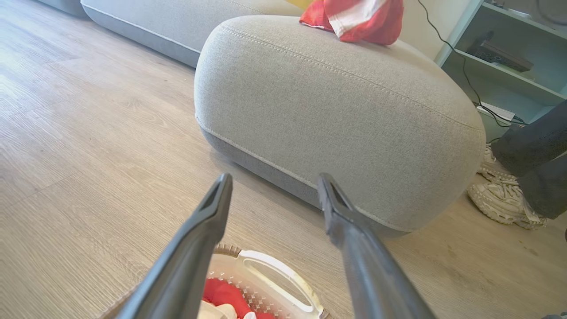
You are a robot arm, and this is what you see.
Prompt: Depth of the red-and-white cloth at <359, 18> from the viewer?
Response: Estimated at 385 mm.

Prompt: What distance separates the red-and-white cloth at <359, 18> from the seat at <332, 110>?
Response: That's roughly 184 mm.

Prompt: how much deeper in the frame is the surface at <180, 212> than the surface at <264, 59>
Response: Just about 70 mm.

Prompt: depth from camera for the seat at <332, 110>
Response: Somewhere near 358 mm.

